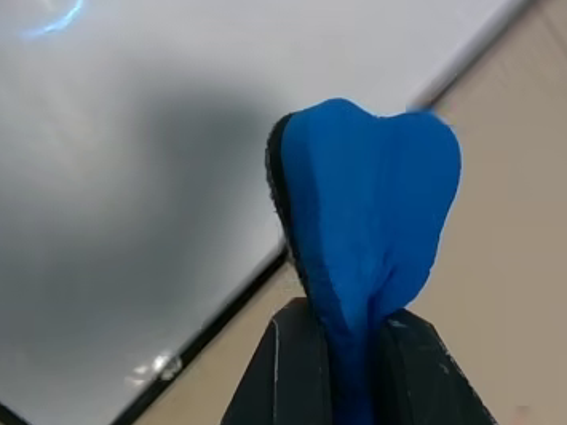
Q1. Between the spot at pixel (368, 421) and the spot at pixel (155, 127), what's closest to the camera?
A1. The spot at pixel (368, 421)

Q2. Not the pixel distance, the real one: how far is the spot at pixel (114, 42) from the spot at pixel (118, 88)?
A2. 0.011 m

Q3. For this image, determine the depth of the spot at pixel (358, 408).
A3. 0.102 m

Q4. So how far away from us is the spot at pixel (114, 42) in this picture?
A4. 0.164 m

